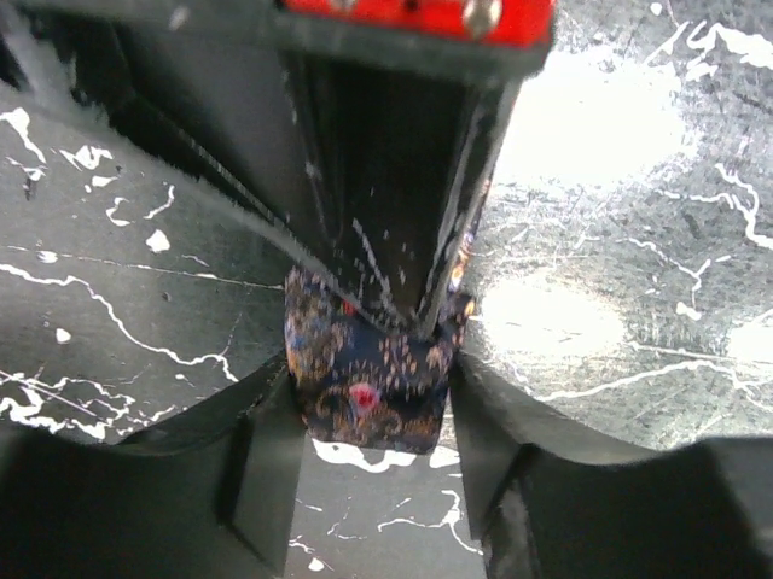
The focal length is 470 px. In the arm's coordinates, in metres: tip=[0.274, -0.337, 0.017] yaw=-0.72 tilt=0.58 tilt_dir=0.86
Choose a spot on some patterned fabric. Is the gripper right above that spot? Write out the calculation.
Patterned fabric: pixel (371, 389)
Where the gripper would land: (382, 354)
Gap right in the picture ≈ -0.002 m
Gap up in the picture ≈ 0.005 m (measured parallel to the ground, though from here the point appears below the landing spot)
Picture right, in the arm's axes = (cos(yaw), sin(yaw)) = (cos(-0.72), sin(-0.72)) = (0.752, -0.659)
Picture up, in the arm's axes = (-sin(yaw), cos(yaw)) = (0.659, 0.752)
Move = gap right · picture right + gap up · picture up = -0.002 · (0.752, -0.659) + 0.005 · (0.659, 0.752) = (0.002, 0.005) m
New position = tip + move = (0.274, -0.337) + (0.002, 0.005) = (0.276, -0.332) m
Distance to move = √(0.002² + 0.005²) = 0.005 m
Lined up (within 0.02 m)? 0.005 < 0.02, so yes
